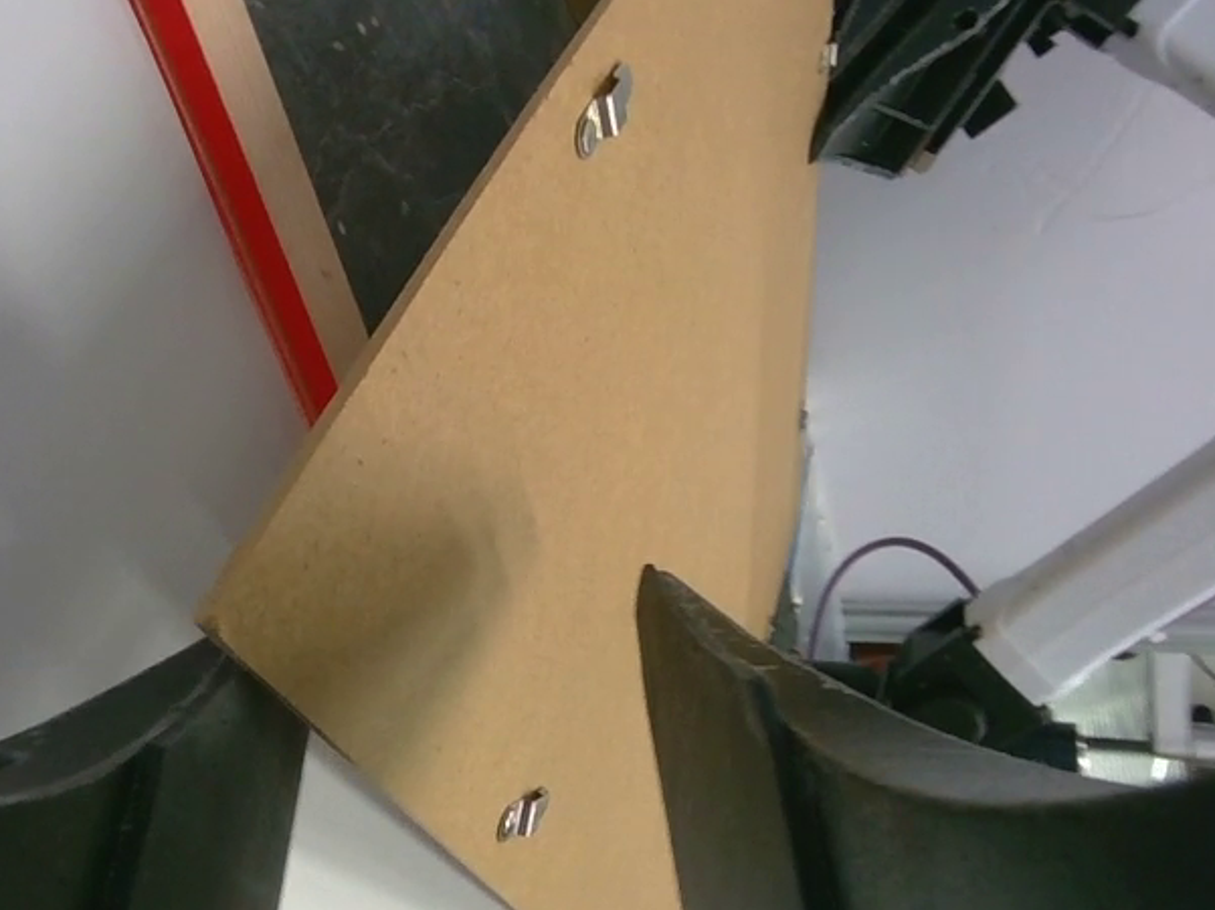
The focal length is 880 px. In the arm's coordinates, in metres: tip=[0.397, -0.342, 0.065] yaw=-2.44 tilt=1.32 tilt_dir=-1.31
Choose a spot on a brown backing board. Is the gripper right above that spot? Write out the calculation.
Brown backing board: at (556, 435)
Going straight down, the gripper lands at: (479, 588)
Error right in the picture ≈ 0.015 m
Error up in the picture ≈ 0.029 m
Picture right, in the arm's axes = (cos(yaw), sin(yaw)) = (cos(-2.44), sin(-2.44)) = (-0.764, -0.645)
Picture up, in the arm's axes = (-sin(yaw), cos(yaw)) = (0.645, -0.764)
Move = error right × picture right + error up × picture up = 0.015 × (-0.764, -0.645) + 0.029 × (0.645, -0.764) = (0.007, -0.032) m
New position = tip + move = (0.397, -0.342) + (0.007, -0.032) = (0.404, -0.374) m
Distance to move = √(0.007² + (-0.032)²) = 0.033 m
Lined up (within 0.02 m)? 0.033 ≥ 0.02, so no
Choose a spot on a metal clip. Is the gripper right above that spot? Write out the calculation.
Metal clip: at (605, 114)
Going straight down, the gripper lands at: (479, 588)
Error right in the picture ≈ 0.002 m
Error up in the picture ≈ 0.082 m
Picture right, in the arm's axes = (cos(yaw), sin(yaw)) = (cos(-2.44), sin(-2.44)) = (-0.764, -0.645)
Picture up, in the arm's axes = (-sin(yaw), cos(yaw)) = (0.645, -0.764)
Move = error right × picture right + error up × picture up = 0.002 × (-0.764, -0.645) + 0.082 × (0.645, -0.764) = (0.051, -0.064) m
New position = tip + move = (0.397, -0.342) + (0.051, -0.064) = (0.448, -0.406) m
Distance to move = √(0.051² + (-0.064)²) = 0.082 m
Lined up (within 0.02 m)? 0.082 ≥ 0.02, so no
